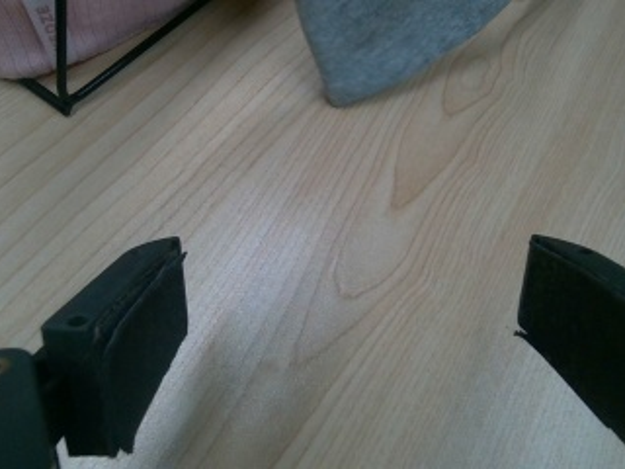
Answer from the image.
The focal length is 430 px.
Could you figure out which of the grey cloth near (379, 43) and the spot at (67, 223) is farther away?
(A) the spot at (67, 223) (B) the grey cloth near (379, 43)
B
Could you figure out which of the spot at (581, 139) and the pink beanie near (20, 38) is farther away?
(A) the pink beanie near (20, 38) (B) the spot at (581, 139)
B
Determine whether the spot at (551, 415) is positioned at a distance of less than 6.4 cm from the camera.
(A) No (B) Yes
A
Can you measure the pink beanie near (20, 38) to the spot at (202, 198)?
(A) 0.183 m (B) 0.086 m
B
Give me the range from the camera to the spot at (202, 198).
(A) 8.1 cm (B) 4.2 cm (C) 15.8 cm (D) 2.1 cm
C
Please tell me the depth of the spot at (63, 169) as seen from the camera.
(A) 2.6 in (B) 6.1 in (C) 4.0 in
B
